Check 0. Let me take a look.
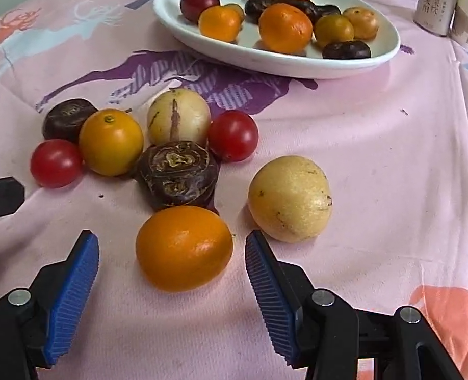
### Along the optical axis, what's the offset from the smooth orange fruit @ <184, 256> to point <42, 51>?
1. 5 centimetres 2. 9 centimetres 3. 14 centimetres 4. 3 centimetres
3. 14 centimetres

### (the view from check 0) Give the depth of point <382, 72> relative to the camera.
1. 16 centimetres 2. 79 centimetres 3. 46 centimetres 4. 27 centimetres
4. 27 centimetres

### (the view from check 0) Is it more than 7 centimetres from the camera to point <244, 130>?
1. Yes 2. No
1. Yes

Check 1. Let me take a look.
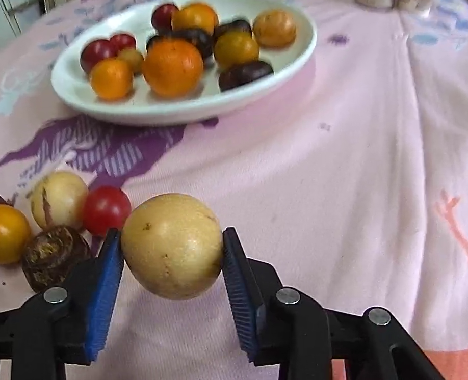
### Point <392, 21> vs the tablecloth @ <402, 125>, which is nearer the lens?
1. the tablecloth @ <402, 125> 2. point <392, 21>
1. the tablecloth @ <402, 125>

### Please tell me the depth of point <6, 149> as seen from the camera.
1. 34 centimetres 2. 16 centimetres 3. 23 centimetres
3. 23 centimetres

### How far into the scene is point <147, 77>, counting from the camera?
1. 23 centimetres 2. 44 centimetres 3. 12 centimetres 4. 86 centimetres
1. 23 centimetres

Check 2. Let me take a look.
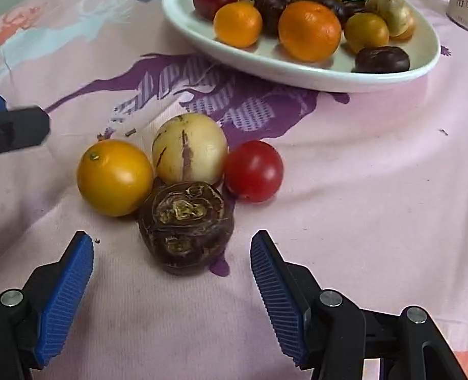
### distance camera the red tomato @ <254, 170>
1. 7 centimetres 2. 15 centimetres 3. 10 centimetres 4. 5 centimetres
2. 15 centimetres

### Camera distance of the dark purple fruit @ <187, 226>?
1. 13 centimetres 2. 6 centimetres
1. 13 centimetres

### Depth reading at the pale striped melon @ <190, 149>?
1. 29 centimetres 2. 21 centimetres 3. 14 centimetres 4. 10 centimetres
3. 14 centimetres

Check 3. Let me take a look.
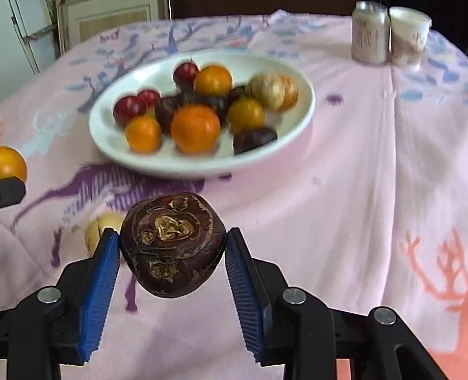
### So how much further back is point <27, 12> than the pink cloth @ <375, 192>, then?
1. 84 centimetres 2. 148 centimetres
1. 84 centimetres

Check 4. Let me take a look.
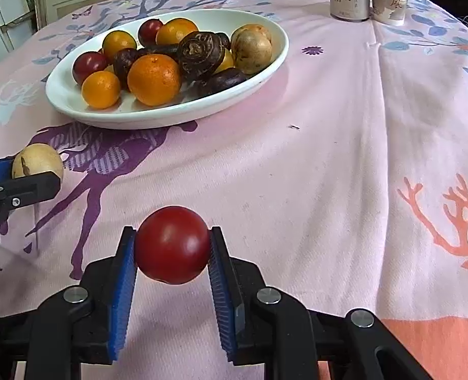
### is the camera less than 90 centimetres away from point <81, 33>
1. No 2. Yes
2. Yes

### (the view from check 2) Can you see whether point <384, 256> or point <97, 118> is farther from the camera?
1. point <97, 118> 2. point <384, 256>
1. point <97, 118>

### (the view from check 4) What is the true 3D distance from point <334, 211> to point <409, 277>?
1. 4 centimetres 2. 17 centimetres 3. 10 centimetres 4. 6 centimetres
4. 6 centimetres

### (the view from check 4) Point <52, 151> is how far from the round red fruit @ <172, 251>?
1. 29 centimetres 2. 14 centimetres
2. 14 centimetres

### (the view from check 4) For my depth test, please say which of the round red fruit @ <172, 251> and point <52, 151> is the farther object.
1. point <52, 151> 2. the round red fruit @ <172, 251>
1. point <52, 151>

